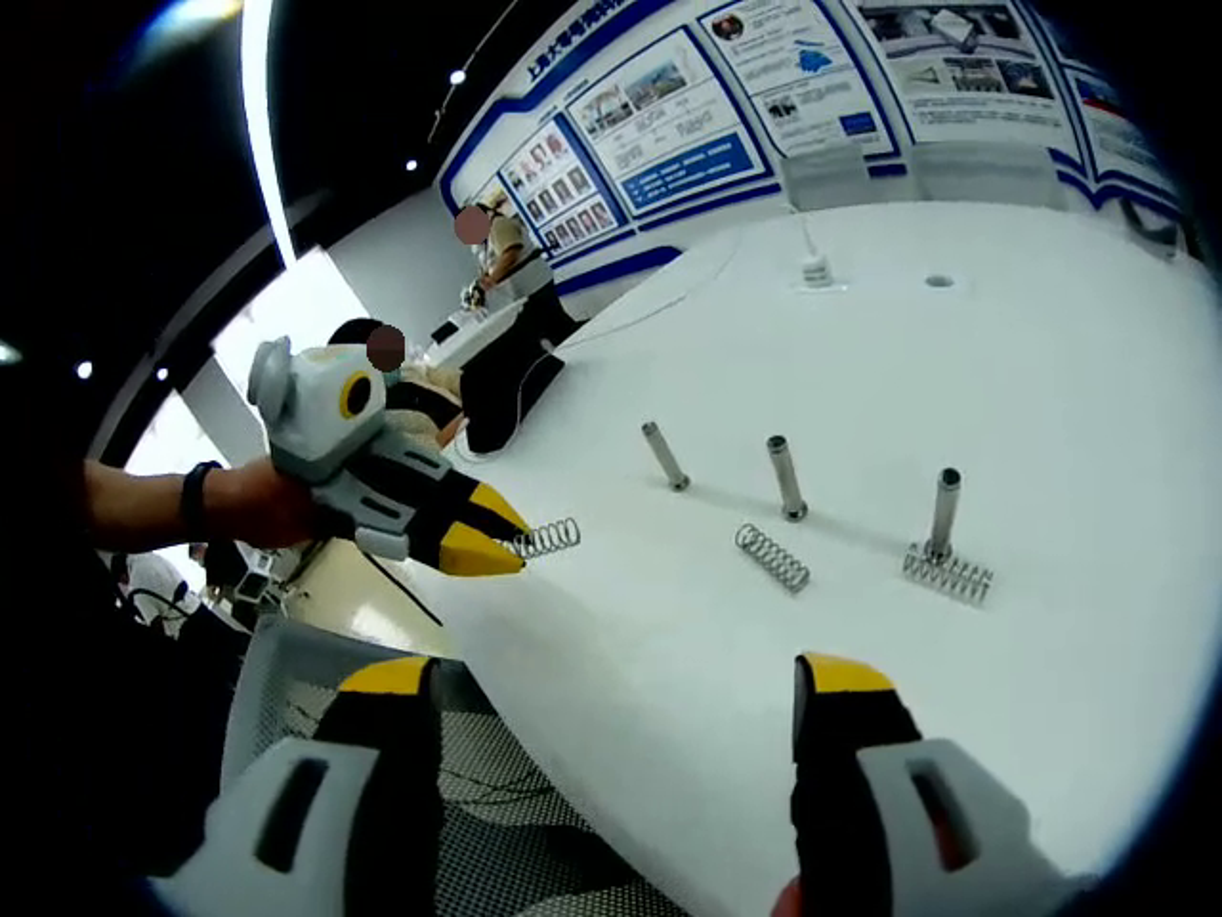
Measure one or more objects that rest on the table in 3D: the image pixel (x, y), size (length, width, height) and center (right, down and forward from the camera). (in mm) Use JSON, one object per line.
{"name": "metal pin", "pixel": [795, 507], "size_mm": [13, 11, 56], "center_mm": [104, 14, 217]}

